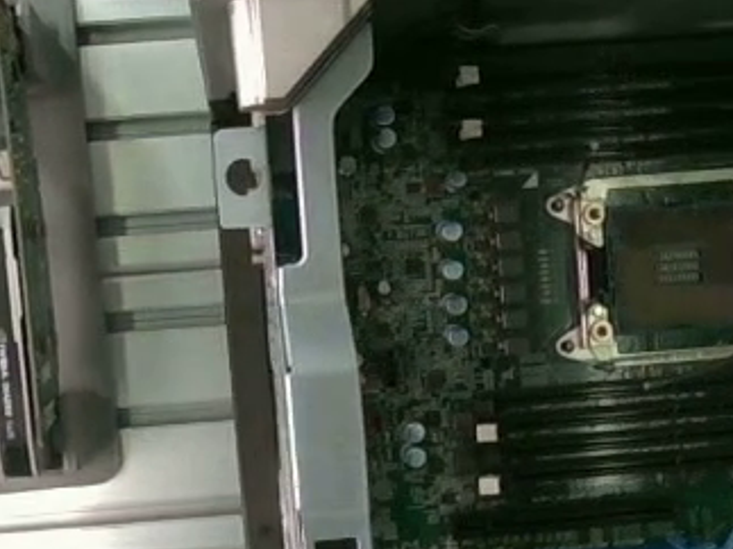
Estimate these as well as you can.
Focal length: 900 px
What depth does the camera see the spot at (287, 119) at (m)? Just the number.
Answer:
0.221
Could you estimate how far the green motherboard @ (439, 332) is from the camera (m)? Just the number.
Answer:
0.359
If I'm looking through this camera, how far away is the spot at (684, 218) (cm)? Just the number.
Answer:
37.2
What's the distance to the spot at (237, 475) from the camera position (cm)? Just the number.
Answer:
36.5
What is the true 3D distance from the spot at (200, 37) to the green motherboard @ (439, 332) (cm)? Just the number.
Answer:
16.4
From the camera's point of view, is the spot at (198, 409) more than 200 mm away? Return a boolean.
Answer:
True
